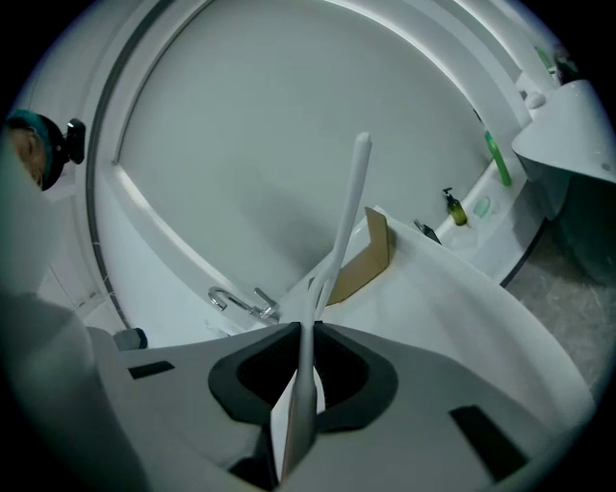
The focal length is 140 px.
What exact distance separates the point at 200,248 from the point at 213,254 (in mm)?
89

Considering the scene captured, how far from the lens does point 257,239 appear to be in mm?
643

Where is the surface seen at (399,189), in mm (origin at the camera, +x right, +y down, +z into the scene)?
(358, -228, 499)

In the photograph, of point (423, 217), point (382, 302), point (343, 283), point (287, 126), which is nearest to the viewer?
point (382, 302)

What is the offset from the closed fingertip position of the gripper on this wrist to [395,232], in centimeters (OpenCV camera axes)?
(18.6, -8.5, 17.1)

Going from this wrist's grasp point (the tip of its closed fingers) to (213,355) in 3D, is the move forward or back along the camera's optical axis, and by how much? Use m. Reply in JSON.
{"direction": "back", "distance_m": 0.050}

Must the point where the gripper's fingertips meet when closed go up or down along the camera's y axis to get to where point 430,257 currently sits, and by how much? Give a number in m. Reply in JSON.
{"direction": "up", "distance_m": 0.039}

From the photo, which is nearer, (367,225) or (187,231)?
(367,225)

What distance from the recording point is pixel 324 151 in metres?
0.481

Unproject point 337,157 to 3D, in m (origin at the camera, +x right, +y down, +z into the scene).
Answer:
(0.104, -0.336, 0.484)

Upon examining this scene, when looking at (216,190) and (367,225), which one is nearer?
(367,225)

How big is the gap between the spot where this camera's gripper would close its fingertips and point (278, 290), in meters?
0.681

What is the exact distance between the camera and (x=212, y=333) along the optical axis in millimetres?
529

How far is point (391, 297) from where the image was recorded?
20.8 cm

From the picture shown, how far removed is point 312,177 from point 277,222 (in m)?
0.232

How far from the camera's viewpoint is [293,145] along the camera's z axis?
1.585ft

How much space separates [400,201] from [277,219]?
51.3cm

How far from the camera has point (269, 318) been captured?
478 mm

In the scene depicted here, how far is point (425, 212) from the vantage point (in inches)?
20.34

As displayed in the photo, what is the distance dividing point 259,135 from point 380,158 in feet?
1.566

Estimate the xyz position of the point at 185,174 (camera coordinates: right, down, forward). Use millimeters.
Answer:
(-618, -365, 551)

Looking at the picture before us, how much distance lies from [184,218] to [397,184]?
104.0 cm

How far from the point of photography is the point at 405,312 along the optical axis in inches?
6.55

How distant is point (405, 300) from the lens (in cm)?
18.0

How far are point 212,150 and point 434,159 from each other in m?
0.945

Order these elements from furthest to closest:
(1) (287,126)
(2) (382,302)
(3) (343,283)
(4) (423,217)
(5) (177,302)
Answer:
(5) (177,302) → (4) (423,217) → (1) (287,126) → (3) (343,283) → (2) (382,302)

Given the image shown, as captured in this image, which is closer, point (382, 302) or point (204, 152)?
point (382, 302)
